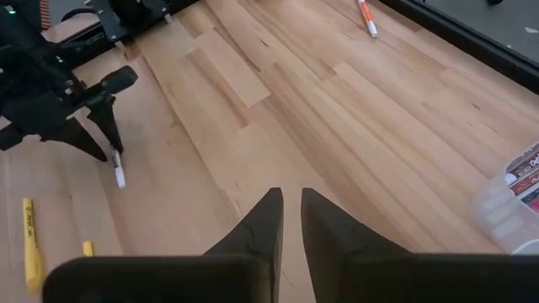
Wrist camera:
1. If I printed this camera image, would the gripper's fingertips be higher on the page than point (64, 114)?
no
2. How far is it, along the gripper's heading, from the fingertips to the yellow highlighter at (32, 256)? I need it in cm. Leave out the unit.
17.5
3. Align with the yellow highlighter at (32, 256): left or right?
left
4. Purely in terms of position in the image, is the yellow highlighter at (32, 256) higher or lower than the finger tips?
lower
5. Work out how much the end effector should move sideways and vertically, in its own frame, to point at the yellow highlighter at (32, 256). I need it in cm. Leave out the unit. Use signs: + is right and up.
[-30.5, -18.5]
